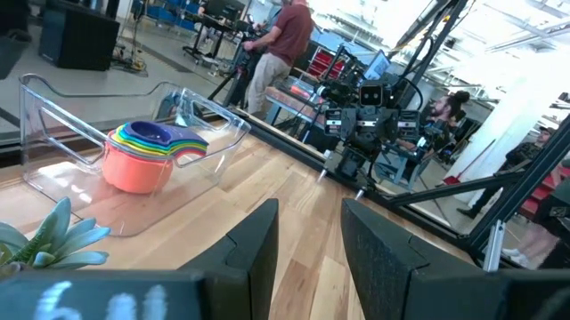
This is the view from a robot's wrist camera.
How far are the fingers' ends from the small plant? (Unit: cm) No need to be exact. Write numbers in words.
fifteen centimetres

Report the distance the orange cup at pixel (139, 176) lies ahead of the fingertips along the gripper's heading. (Unit: cm) No need to be exact. Write numbers in words.
twenty-two centimetres

The gripper needs to line up with the orange cup at pixel (139, 176); what side-to-side move does that take? (Unit: cm) No need to be exact. Write numbers in words.
left: nineteen centimetres

